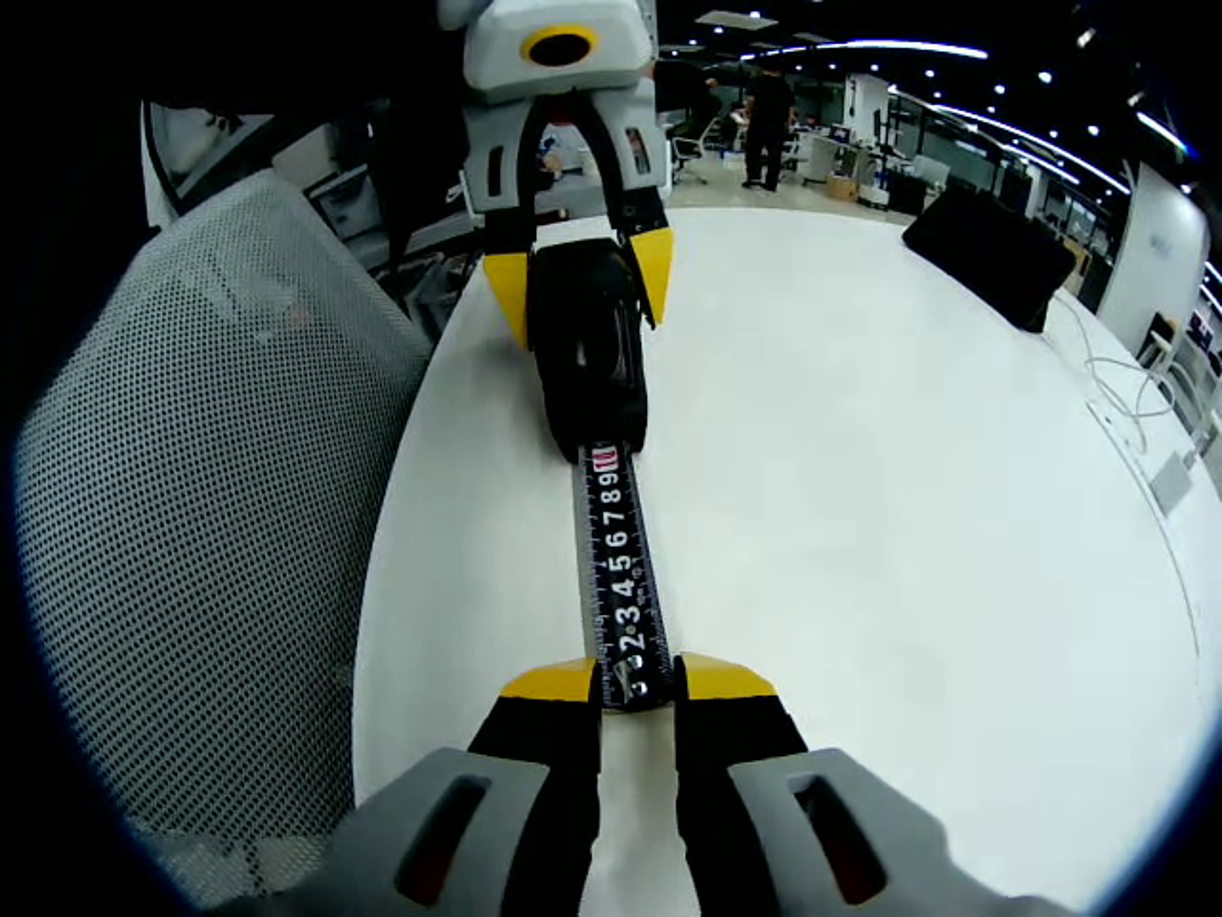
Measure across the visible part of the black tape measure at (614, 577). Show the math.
Physical span ≈ 2.4 cm
Edges: (585, 583), (651, 571)
Span in the image = √((651 - 585)² + (583 - 571)²) = 67 px
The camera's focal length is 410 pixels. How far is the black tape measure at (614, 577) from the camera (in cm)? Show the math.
Depth = focal length × physical span / span in the image = 410 × 2.4 / 67 = 14.7 cm
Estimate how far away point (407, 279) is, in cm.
114.7
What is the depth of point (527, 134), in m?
0.140
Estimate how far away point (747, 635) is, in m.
0.132
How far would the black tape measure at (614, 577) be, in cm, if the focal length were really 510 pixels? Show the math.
Depth = focal length × physical span / span in the image = 510 × 2.4 / 67 = 18.3 cm
